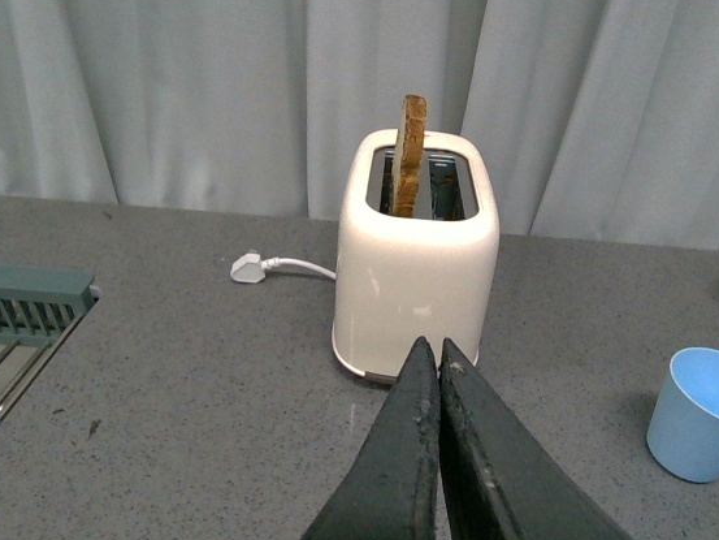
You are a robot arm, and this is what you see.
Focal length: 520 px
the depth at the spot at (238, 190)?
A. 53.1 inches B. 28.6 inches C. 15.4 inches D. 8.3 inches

B

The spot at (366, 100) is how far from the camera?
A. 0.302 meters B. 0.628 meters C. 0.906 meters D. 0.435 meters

B

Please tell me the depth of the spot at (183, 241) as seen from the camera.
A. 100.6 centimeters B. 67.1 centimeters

B

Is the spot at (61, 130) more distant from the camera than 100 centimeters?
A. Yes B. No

B

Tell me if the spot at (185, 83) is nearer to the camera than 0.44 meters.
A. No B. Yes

A

